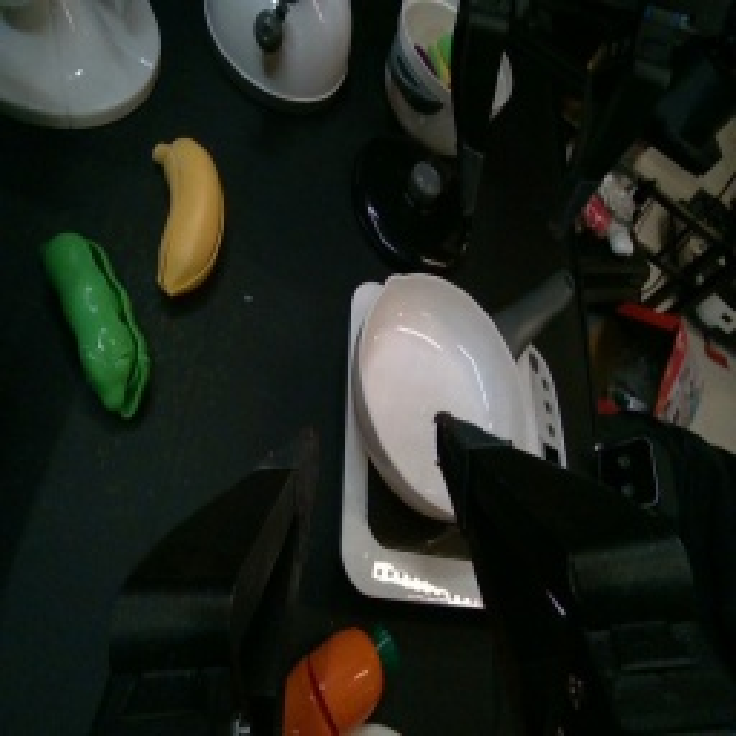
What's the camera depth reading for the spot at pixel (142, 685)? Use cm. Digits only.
6.8
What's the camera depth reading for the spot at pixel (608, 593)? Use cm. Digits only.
7.1
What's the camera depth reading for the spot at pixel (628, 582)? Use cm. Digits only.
7.2
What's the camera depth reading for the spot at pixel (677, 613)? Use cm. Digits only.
7.2
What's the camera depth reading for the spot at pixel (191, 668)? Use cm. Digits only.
6.9
